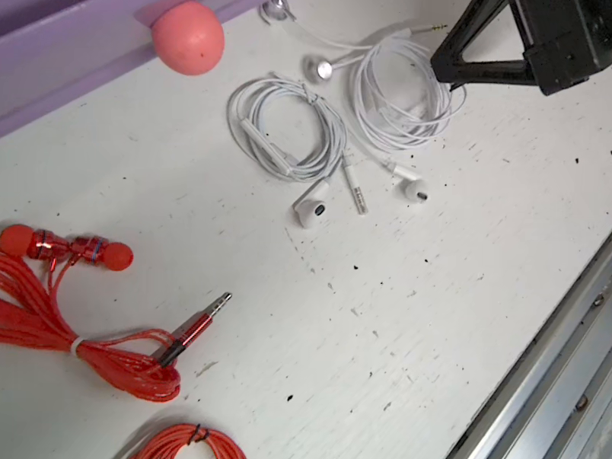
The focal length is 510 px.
The surface at [408, 243] and the red earphones at [46, 313]: which is further from the camera? -> the surface at [408, 243]
Need to know if the surface at [601, 23] is further from the camera than the surface at [260, 155]. -> no
Who is nearer to the camera, the surface at [430, 256] or the surface at [257, 412]? -> the surface at [257, 412]
The red earphones at [46, 313] is how far from the surface at [323, 67]? A rough figure will do. -> 18 cm
Let me know whether the surface at [361, 338] is farther from the camera than 10 cm. -> yes
depth from camera for the surface at [323, 67]
A rough figure will do. -> 30 cm
how far between the surface at [430, 256] and the surface at [257, 412]
A rough figure will do. -> 12 cm
